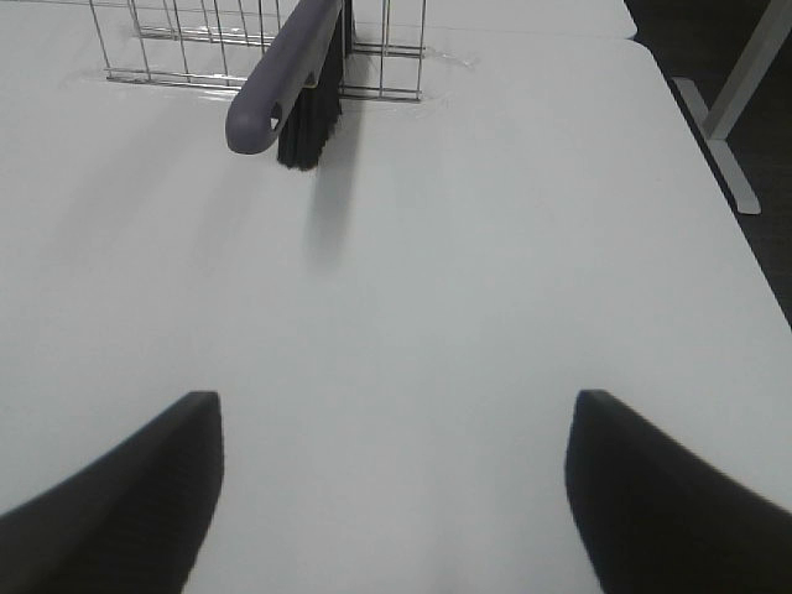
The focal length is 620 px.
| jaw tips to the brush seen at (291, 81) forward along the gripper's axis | 0.307 meters |
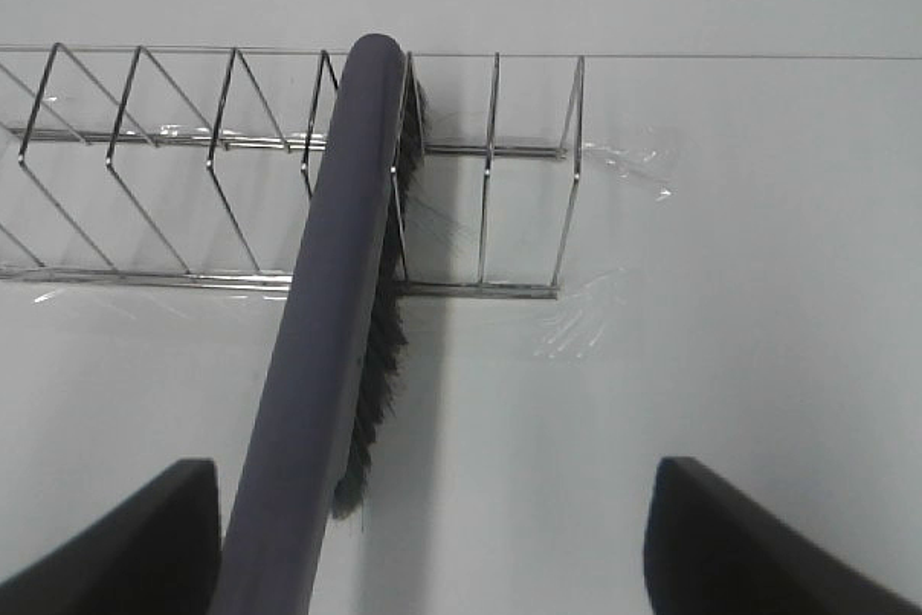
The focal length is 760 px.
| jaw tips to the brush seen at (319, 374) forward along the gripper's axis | 0.128 meters |
